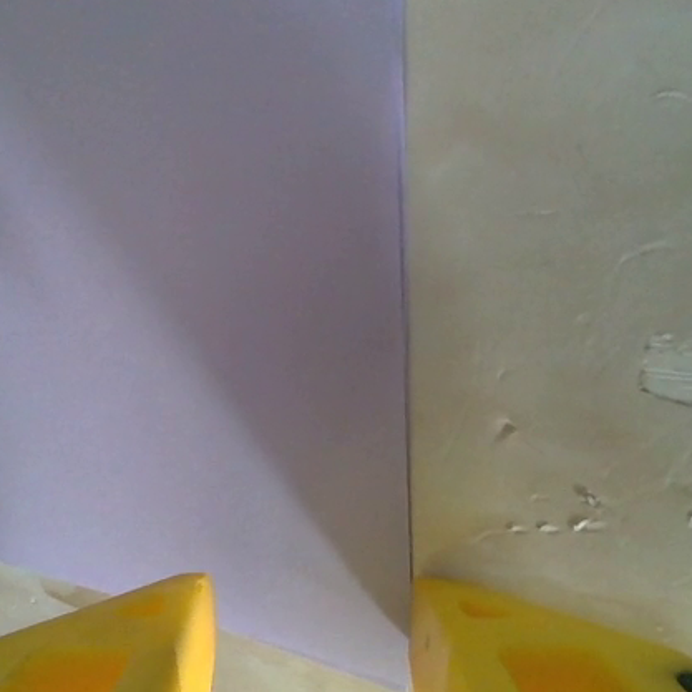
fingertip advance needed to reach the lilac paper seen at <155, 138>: 3.0 centimeters
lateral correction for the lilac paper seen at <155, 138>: left
